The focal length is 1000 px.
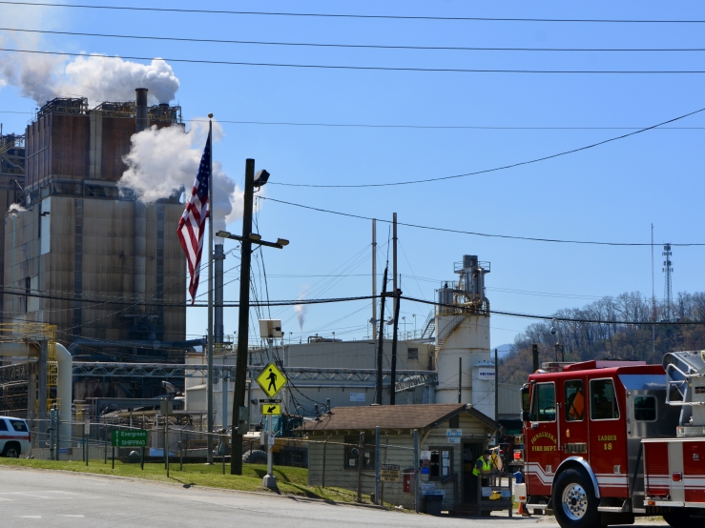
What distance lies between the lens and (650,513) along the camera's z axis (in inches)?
642

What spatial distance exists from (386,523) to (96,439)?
36166 mm

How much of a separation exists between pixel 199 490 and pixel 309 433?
38.8 feet

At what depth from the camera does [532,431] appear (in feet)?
61.9

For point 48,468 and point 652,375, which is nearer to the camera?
point 652,375

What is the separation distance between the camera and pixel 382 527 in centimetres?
1702

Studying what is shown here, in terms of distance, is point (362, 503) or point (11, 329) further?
point (11, 329)

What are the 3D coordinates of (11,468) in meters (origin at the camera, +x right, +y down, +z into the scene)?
(-10.68, 6.42, 31.18)

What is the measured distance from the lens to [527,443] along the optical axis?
18.9 meters

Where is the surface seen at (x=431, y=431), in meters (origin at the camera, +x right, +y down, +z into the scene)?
(2.58, 5.46, 32.67)

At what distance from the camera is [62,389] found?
55.2 metres

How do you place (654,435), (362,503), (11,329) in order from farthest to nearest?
(11,329) → (362,503) → (654,435)

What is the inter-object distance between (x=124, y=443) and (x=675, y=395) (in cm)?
2049

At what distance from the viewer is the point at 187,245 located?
33.1 meters

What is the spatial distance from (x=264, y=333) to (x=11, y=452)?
15927mm

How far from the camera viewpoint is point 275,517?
18.3 metres

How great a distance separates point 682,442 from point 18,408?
191 feet

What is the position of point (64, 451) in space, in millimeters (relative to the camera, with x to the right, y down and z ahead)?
(-13549, 8817, 46782)

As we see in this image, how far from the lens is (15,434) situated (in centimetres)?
3755

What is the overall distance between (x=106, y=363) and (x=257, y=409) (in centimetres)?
1171

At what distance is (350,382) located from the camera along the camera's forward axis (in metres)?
74.6

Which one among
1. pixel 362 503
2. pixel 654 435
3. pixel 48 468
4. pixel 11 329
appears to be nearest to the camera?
pixel 654 435

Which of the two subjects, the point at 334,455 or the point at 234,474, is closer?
the point at 234,474
